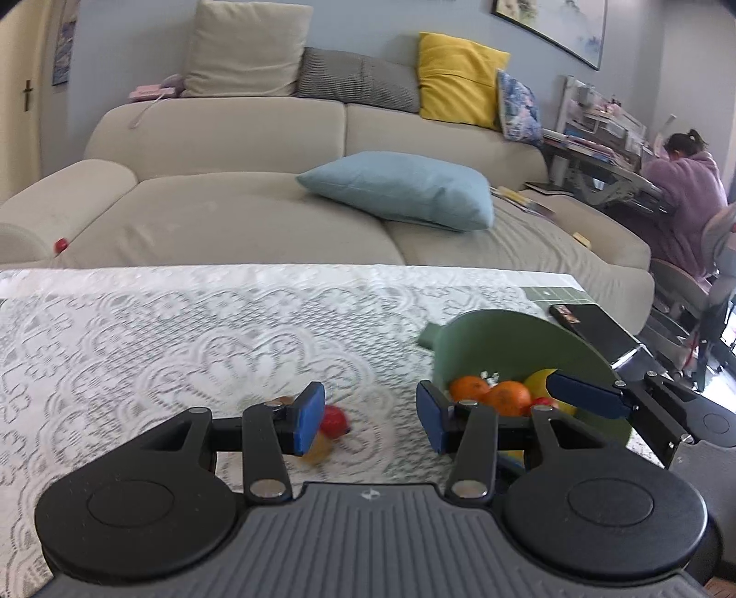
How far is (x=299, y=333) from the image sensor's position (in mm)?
391

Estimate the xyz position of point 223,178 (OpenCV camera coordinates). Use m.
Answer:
(-0.413, -0.364, 0.861)

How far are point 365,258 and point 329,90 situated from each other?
0.87 m

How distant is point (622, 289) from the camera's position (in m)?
0.87

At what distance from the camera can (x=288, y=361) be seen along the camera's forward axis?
13.74 inches

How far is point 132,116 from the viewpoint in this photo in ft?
2.83

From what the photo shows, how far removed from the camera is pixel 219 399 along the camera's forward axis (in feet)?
0.94

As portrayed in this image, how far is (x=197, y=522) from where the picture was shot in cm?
4.6

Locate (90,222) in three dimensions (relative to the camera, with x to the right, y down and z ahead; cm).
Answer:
(-68.7, -20.9, 61.7)

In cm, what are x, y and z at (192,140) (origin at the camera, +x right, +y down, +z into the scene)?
(-60.7, -57.0, 96.4)

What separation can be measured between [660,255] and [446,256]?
4.103 feet

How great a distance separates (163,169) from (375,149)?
30.29 inches

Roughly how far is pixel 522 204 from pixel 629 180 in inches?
23.58

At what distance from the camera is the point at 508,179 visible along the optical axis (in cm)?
135.8

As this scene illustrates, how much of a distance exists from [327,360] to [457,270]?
1.127ft

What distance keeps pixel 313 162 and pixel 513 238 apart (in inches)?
28.27

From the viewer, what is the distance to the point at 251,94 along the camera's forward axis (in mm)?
1014

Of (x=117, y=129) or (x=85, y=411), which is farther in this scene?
(x=117, y=129)

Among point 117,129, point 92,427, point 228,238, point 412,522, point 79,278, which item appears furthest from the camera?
point 117,129

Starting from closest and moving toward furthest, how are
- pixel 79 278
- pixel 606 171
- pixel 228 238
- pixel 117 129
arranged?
1. pixel 79 278
2. pixel 228 238
3. pixel 117 129
4. pixel 606 171

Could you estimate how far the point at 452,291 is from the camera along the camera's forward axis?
53.4 centimetres

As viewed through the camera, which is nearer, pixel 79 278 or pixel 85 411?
pixel 85 411

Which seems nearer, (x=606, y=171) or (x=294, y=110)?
(x=294, y=110)
